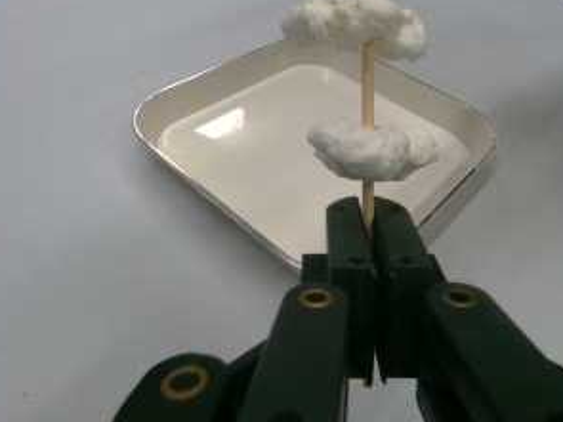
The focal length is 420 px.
The point at x=424, y=296 and the tray located at x=166, y=111 are 19.3 cm apart.
Out of the point at x=163, y=323 and the tray located at x=166, y=111, the one further from the camera is the tray located at x=166, y=111.
The camera depth at the point at x=424, y=296 is 6.9 cm.
Looking through the camera, the point at x=541, y=165 is about 22.7 cm away.
From the look of it, the point at x=56, y=46 is 28.6 cm from the camera.
